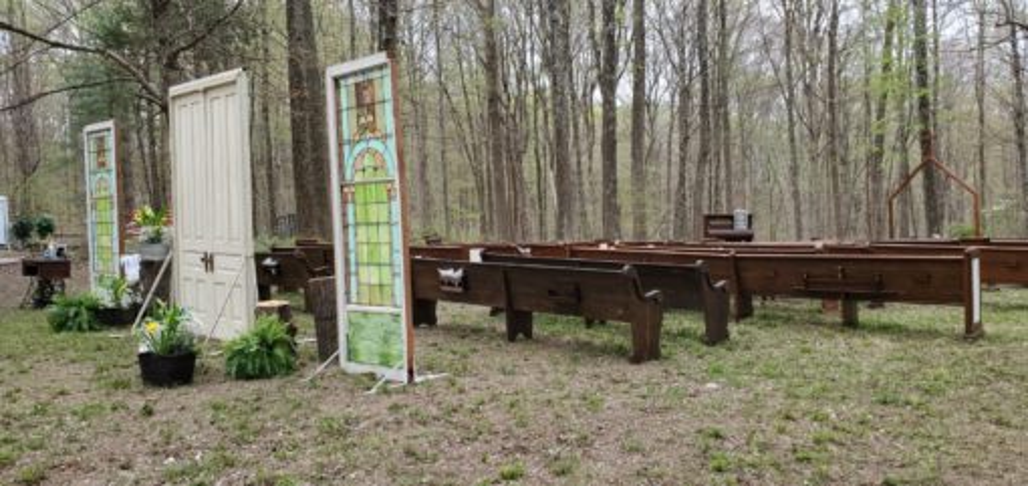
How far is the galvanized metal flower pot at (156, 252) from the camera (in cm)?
872.7
